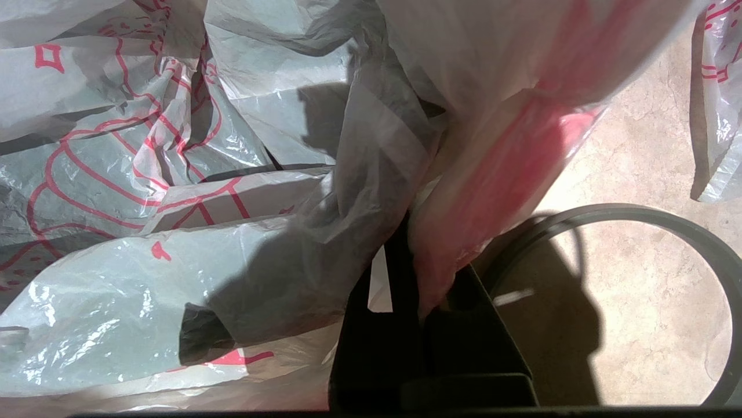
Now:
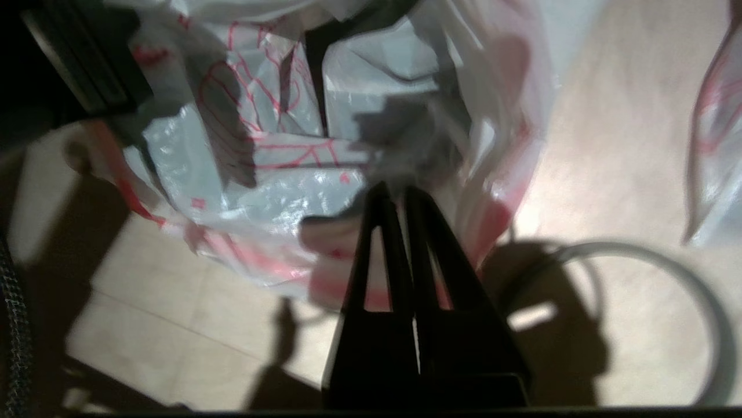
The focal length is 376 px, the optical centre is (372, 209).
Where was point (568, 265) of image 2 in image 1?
[558, 235]
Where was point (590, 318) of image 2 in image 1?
[589, 297]
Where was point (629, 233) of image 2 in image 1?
[628, 189]
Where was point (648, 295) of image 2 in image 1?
[655, 263]
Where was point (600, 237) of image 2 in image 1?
[592, 199]
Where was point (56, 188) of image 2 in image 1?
out of view
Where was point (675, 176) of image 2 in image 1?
[678, 114]
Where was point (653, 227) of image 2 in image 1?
[655, 179]
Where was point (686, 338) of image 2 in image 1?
[703, 308]
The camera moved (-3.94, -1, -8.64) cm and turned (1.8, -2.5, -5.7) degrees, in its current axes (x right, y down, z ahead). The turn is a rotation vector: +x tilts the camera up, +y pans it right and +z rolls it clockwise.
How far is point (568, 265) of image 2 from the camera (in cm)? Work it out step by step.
Match in image 1: (558, 235)
Lens distortion: small
Without the rotation = (558, 235) rotated by (-1.8, 2.5, 5.7) degrees = (575, 267)
Parallax in x = 575 - 568 = 7 px, too small to triangulate
Depth ≈ 42.9 cm
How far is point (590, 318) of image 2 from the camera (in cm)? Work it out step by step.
Match in image 1: (589, 297)
Lens distortion: small
Without the rotation = (589, 297) rotated by (-1.8, 2.5, 5.7) degrees = (603, 335)
Parallax in y = 335 - 318 = 17 px
Pixels from centre = 335 - 209 = 126 px
Depth = (focal length * move down - pixels from centre * move ahead) / parallax = (376 * (-1) - 126 * (-8.64)) / 17 = (-376 - (-1088.64)) / 17 = 712.64 / 17 = 41.9 cm
